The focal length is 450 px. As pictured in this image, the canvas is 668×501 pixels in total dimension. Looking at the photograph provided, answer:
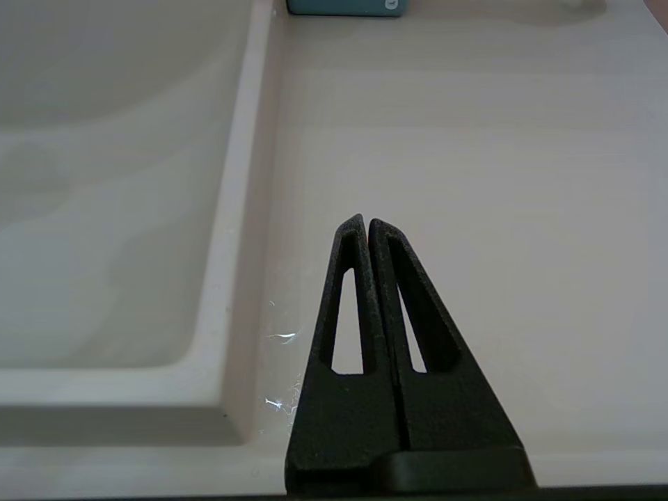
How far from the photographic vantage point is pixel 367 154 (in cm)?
34.5

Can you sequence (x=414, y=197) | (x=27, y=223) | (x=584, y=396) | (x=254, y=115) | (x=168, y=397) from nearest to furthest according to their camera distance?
(x=168, y=397), (x=584, y=396), (x=254, y=115), (x=414, y=197), (x=27, y=223)

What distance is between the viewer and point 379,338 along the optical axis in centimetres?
8.7

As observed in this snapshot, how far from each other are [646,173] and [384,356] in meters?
0.349

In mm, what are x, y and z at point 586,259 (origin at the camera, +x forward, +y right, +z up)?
(296, 169, -6)

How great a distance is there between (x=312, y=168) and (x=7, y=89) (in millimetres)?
301

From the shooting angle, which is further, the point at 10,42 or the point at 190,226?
the point at 10,42

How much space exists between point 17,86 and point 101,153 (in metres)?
0.098

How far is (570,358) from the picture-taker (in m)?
0.259

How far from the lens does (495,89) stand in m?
0.388

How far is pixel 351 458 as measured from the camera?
6.6cm

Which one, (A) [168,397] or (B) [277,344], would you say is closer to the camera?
(A) [168,397]

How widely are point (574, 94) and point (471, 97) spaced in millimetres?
91

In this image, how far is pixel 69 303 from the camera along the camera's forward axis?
320 millimetres

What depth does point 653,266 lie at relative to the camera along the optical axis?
0.292 meters

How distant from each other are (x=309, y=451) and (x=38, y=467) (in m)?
0.225

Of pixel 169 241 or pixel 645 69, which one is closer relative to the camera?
pixel 169 241

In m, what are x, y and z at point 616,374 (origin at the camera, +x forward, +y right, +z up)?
(0.254, 0.163, -0.071)

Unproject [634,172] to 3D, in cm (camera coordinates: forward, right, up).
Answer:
(33.6, 22.9, 5.9)

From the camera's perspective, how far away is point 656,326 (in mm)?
269

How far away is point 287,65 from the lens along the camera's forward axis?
15.80 inches

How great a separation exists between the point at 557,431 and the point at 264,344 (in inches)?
6.64

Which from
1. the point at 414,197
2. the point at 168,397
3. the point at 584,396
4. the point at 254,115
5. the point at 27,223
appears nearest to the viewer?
the point at 168,397
